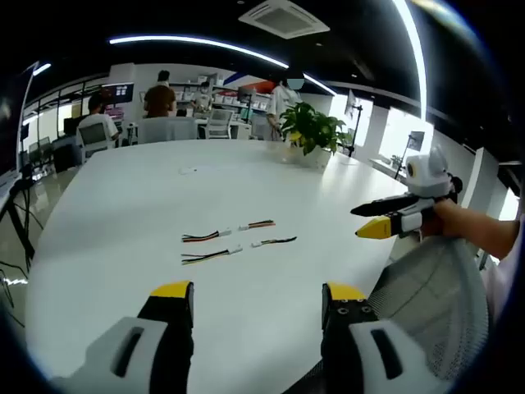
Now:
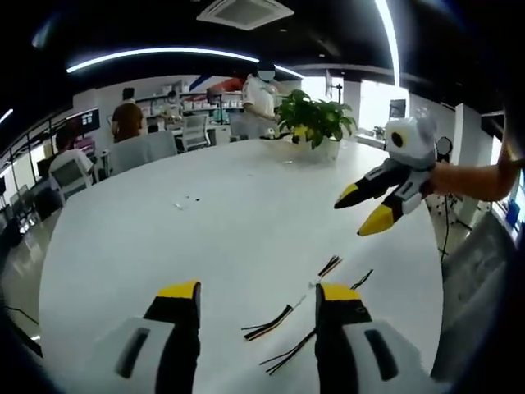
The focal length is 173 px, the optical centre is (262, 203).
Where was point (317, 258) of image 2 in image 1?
[257, 218]
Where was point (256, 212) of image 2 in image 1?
[233, 185]
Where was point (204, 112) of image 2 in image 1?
[233, 108]
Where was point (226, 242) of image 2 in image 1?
[202, 195]
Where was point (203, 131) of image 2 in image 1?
[226, 126]
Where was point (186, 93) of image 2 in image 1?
[219, 87]
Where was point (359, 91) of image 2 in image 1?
[386, 118]
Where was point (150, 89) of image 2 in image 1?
[186, 76]
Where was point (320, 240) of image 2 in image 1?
[267, 210]
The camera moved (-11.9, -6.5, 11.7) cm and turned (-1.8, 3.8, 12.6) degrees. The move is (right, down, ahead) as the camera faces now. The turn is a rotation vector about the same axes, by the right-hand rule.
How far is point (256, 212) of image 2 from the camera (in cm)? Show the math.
In image 1: (233, 185)
Lens distortion: small
Corrected for the turn = (233, 185) rotated by (1.8, -3.8, -12.6) degrees = (217, 187)
Shift in x = 217 − 256 = -39 px
Pixels from centre = 217 − 262 = -45 px
Depth = (focal length × move right − pixels from centre × move ahead) ÷ shift = (173 × (-11.9) − (-45) × 11.7) ÷ (-39) = (-2058.7 − (-526.5)) ÷ (-39) = -1532.2 ÷ (-39) = 39.3 cm
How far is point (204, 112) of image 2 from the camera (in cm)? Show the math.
In image 1: (233, 108)
Lens distortion: too large to triangulate
Depth by eye ≈ 426.7 cm
